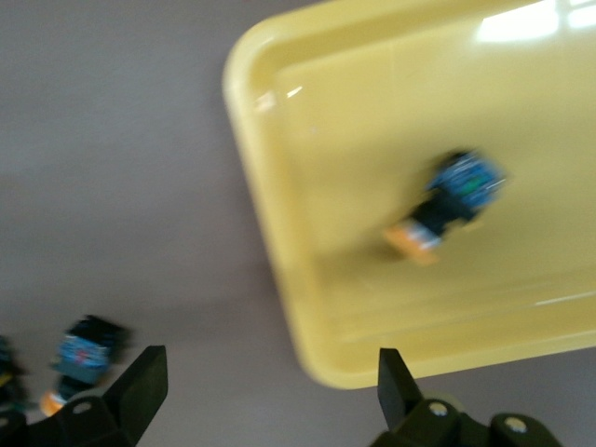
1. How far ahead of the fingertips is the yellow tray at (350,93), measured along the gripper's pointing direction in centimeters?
9.6cm
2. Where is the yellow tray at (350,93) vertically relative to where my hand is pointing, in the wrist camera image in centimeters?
Up 13.9cm
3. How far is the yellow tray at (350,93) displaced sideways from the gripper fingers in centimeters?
Right 4.6cm
